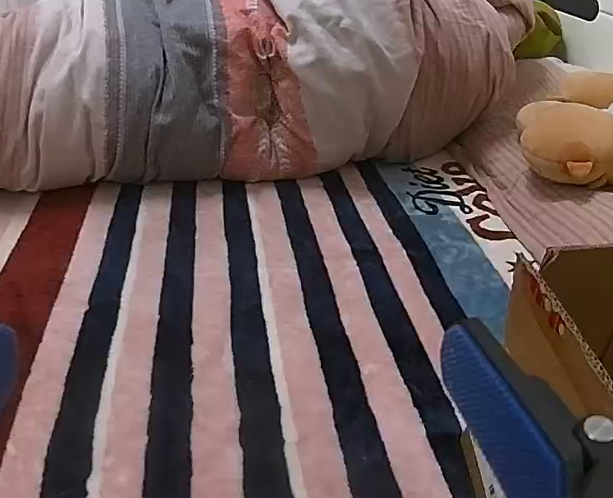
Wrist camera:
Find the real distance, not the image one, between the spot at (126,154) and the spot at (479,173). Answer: 50.2 centimeters.
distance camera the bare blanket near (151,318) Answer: 44.5 centimeters.
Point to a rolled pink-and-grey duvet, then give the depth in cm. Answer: (84,80), 52.1 centimeters
